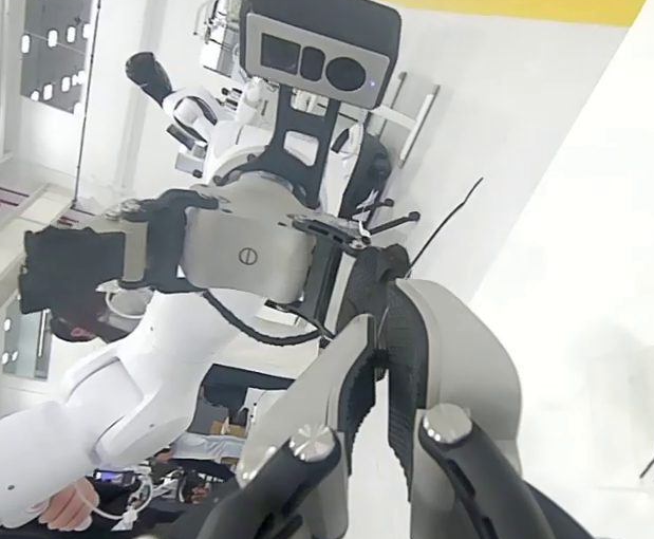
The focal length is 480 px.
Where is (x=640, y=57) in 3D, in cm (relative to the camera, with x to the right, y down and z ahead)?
(29.4, -19.5, 42.6)

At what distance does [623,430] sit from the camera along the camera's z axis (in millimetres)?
314

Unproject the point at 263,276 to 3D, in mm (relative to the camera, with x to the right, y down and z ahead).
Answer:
(-28, 5, 228)

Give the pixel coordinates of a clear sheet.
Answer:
(620, 384)

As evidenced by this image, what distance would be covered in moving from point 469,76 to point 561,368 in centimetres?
223.0

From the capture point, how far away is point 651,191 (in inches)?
14.30

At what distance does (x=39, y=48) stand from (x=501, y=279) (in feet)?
26.28

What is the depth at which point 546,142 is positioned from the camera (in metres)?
1.56

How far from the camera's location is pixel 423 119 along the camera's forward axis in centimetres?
269.8

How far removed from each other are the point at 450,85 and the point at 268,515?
106.95 inches

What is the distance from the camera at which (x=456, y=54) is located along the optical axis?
2532 millimetres

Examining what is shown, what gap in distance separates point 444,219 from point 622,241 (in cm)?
173.8

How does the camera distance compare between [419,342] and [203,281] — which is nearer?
[419,342]

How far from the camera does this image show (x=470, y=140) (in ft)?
6.88

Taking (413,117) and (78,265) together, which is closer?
(78,265)

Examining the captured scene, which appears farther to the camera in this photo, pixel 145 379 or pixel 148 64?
pixel 148 64

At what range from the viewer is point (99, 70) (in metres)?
6.89

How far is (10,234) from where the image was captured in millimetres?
6896
